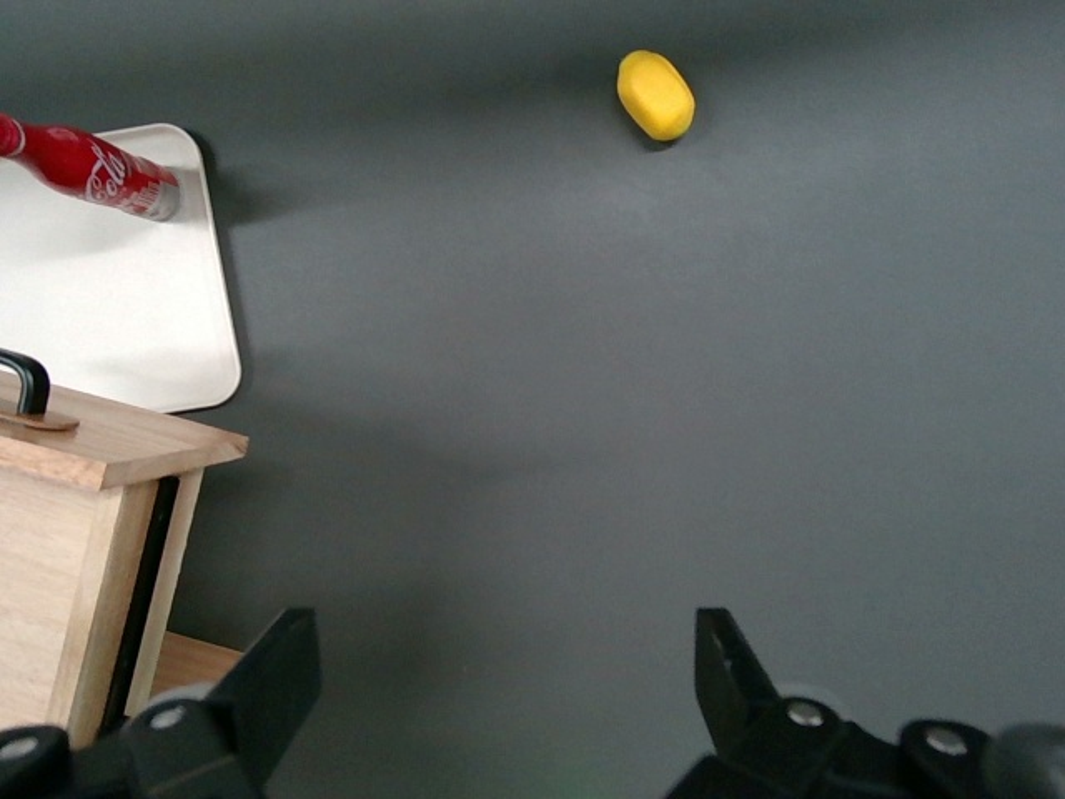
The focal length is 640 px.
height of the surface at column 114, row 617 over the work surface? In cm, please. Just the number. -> 29.1
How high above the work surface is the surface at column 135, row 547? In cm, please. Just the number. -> 28.9
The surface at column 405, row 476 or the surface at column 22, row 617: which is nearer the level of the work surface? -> surface at column 405, row 476
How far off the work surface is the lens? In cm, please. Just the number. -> 62.3
